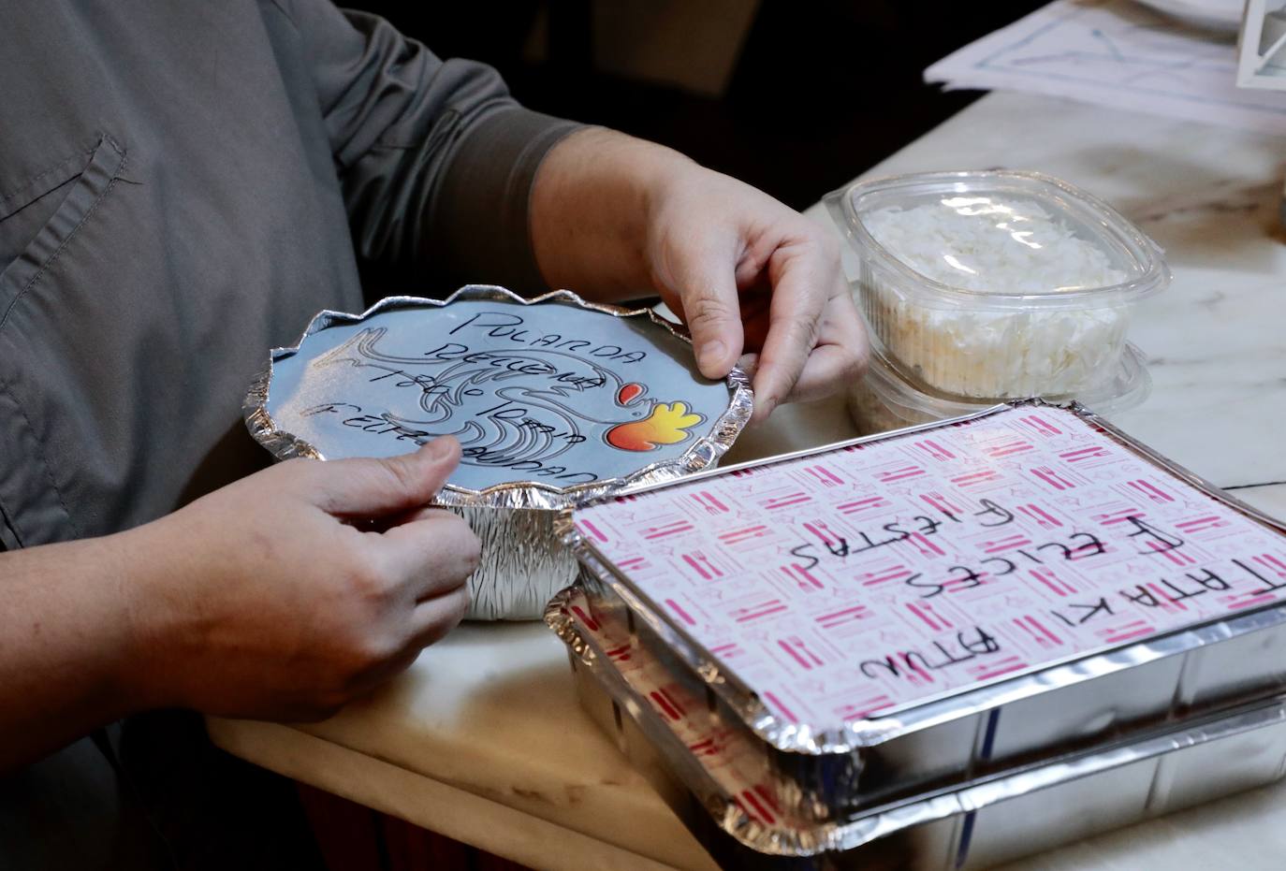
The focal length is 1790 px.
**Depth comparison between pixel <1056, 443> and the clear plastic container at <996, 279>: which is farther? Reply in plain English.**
Of pixel <1056, 443> and the clear plastic container at <996, 279>, the one with the larger depth is the clear plastic container at <996, 279>.

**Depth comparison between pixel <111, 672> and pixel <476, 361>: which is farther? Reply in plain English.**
Of pixel <111, 672> and pixel <476, 361>, the one with the larger depth is pixel <476, 361>.

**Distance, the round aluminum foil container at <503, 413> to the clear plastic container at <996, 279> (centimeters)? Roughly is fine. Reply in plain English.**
Going straight from the round aluminum foil container at <503, 413> to the clear plastic container at <996, 279> covers 25 centimeters.

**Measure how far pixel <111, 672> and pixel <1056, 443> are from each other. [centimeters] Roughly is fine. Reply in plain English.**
The direct distance between pixel <111, 672> and pixel <1056, 443> works out to 36 centimeters.

